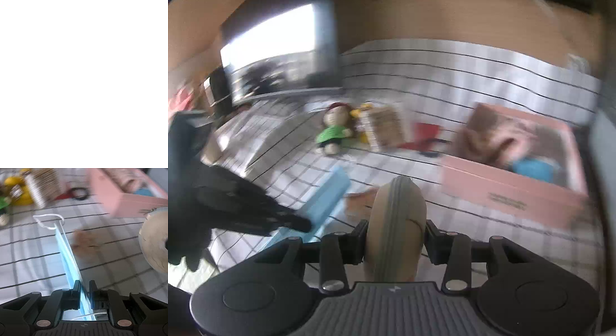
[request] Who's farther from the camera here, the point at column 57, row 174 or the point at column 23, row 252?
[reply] the point at column 57, row 174
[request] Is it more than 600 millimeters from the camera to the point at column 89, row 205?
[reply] no
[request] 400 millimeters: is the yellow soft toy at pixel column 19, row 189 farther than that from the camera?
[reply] no
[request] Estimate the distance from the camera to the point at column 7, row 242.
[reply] 210 millimeters
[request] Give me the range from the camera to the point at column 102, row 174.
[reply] 291 millimeters
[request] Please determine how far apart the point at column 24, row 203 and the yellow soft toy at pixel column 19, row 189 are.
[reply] 34 millimeters
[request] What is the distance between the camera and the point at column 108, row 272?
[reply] 214 millimeters
